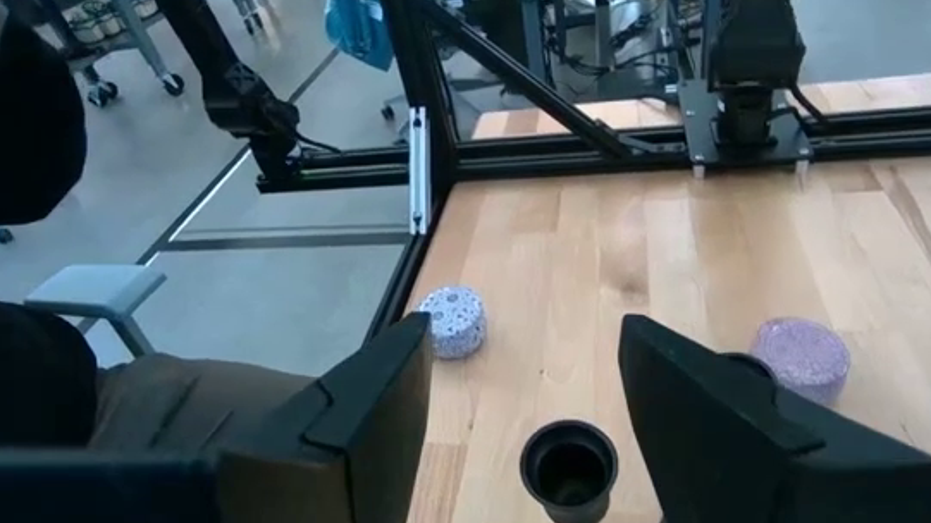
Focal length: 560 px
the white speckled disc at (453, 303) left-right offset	3.4 cm to the left
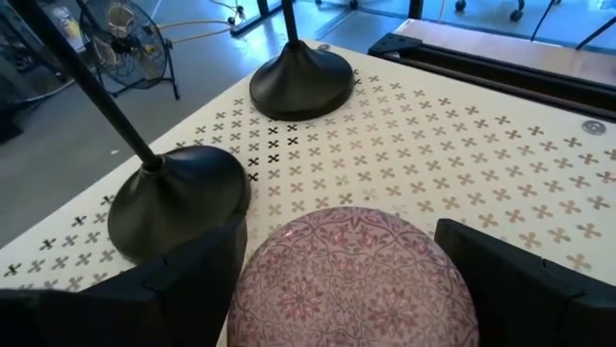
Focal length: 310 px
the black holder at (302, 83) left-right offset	1.5 cm to the left
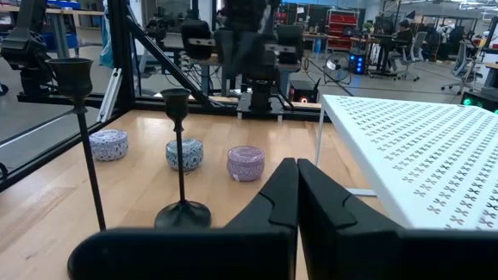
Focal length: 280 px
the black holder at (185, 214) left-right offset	11.7 cm to the left
